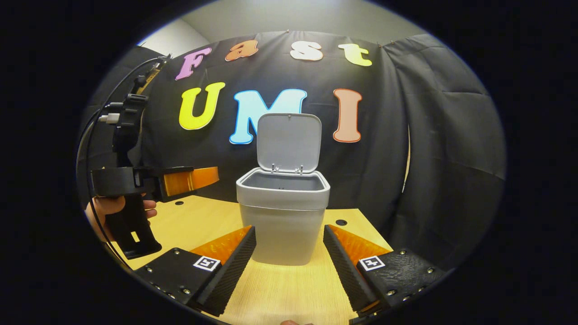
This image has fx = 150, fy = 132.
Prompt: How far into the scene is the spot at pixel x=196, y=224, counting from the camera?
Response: 45.2 centimeters

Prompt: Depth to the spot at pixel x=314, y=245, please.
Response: 29.2 centimeters

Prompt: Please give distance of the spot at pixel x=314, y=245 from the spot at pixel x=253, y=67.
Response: 88.1 centimeters

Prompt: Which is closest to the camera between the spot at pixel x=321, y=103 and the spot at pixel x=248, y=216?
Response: the spot at pixel x=248, y=216

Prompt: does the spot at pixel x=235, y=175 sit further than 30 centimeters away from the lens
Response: yep

